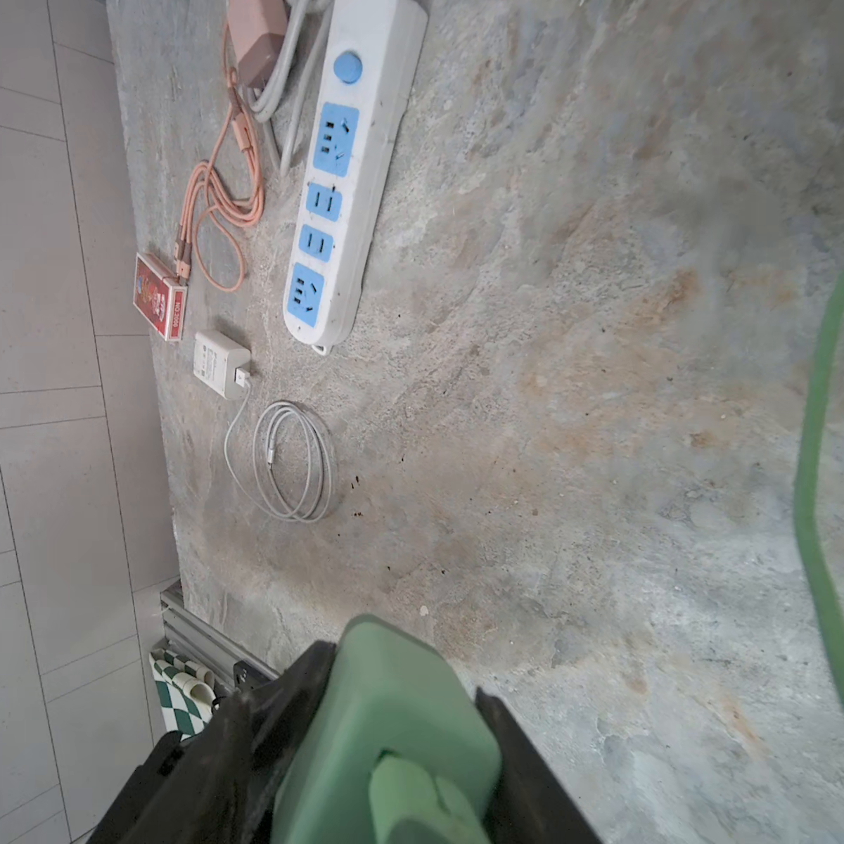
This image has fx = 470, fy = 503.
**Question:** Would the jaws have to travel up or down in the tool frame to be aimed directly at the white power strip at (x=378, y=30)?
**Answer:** In the gripper's frame, pointing straight at the white power strip at (x=378, y=30) requires the gripper to move up.

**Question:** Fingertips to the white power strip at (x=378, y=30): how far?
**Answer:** Around 32.2 cm to the white power strip at (x=378, y=30).

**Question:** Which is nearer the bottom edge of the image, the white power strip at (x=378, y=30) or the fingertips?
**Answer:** The fingertips are closer to the bottom edge than the white power strip at (x=378, y=30).

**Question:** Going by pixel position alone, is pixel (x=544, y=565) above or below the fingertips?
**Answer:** In the image, pixel (x=544, y=565) is above the fingertips.

